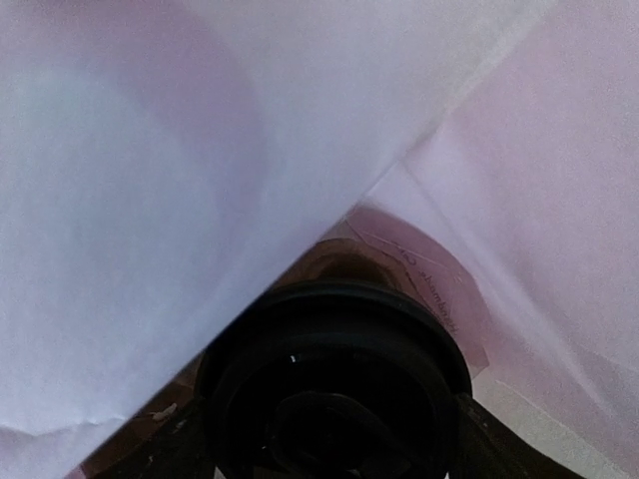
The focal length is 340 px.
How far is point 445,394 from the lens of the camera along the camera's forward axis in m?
0.084

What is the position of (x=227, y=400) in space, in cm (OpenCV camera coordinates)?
(-2.7, 4.6, 8.4)

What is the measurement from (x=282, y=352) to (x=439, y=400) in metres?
0.046

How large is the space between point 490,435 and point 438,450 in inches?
0.85

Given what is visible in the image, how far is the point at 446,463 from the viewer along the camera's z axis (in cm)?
8.2

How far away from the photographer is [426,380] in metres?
0.084

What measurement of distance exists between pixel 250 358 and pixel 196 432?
0.098 ft

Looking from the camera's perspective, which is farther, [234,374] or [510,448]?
[234,374]

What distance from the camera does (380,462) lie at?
0.270 feet

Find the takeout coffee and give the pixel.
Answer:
(334,389)

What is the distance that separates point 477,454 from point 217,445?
74 millimetres

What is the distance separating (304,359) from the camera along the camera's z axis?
0.286 feet

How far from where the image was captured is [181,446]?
0.073 meters

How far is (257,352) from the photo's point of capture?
8.6 centimetres

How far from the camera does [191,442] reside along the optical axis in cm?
7.8

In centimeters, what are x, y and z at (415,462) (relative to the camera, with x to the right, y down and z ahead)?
(2.7, 6.6, 8.1)
